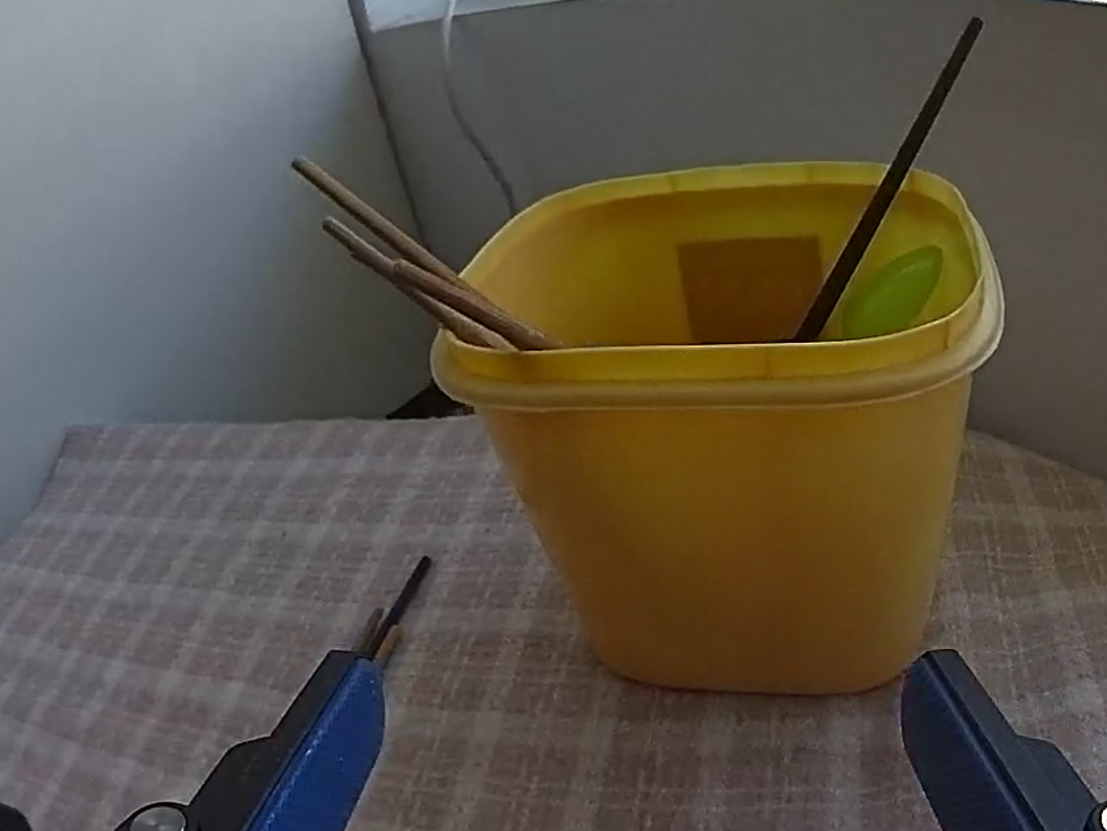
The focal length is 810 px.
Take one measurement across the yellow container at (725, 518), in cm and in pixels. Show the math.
True size ≈ 16.7 cm
Opposite edges: (704, 687), (724, 167)
Apparent size = √((724 − 704)² + (687 − 167)²) = 520 px
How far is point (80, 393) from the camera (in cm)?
46.4
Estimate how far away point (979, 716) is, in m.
0.090
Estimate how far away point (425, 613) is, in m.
0.309
